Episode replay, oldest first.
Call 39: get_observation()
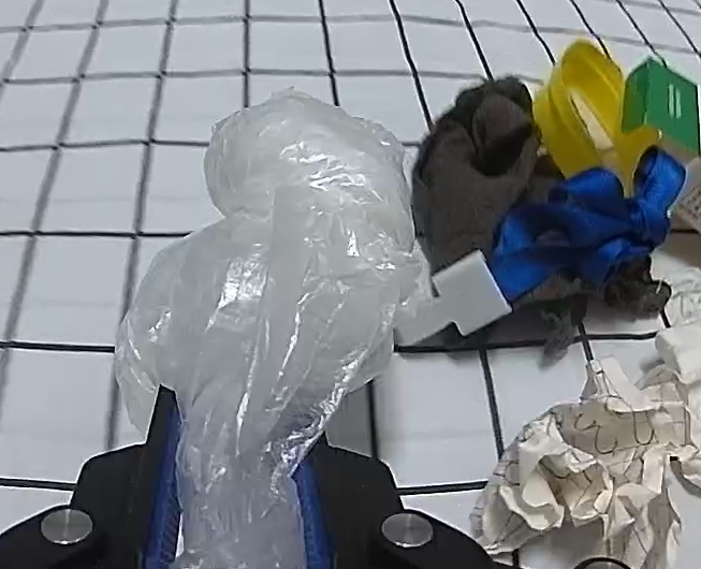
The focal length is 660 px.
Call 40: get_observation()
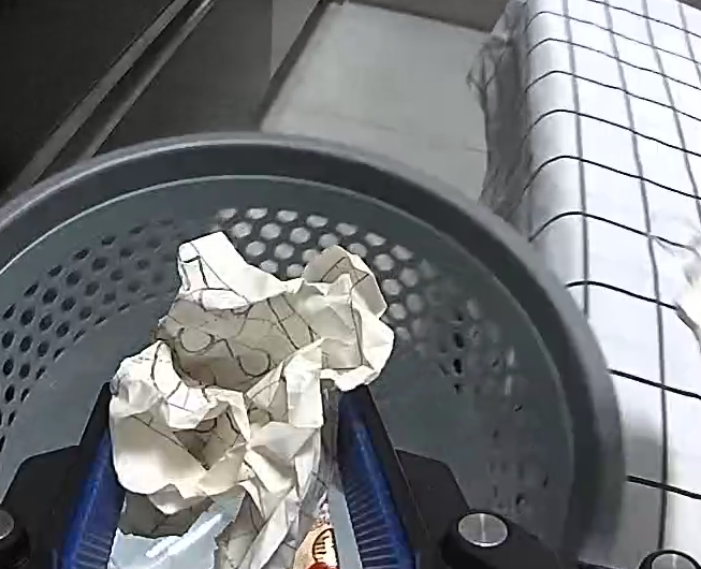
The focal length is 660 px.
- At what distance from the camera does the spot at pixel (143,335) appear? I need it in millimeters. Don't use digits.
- Three hundred thirty-eight millimetres.
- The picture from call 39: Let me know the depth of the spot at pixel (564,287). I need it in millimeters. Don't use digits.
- One hundred ninety-eight millimetres.
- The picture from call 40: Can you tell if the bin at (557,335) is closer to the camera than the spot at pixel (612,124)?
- Yes.
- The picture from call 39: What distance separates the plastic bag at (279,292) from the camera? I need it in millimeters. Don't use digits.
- One hundred thirteen millimetres.
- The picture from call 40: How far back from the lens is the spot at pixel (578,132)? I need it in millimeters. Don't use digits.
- Three hundred seventy-three millimetres.
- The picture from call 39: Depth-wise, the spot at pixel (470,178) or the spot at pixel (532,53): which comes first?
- The spot at pixel (470,178).
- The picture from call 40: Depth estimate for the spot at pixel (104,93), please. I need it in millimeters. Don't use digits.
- Four hundred thirty-nine millimetres.
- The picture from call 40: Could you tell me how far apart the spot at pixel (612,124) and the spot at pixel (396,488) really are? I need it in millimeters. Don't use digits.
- Three hundred fifty-five millimetres.
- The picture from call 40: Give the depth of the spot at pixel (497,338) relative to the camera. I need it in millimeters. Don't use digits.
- Two hundred eighty-three millimetres.
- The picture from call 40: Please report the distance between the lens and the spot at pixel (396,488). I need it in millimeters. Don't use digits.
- Ninety-three millimetres.
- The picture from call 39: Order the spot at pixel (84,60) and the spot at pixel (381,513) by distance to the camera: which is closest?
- The spot at pixel (381,513).
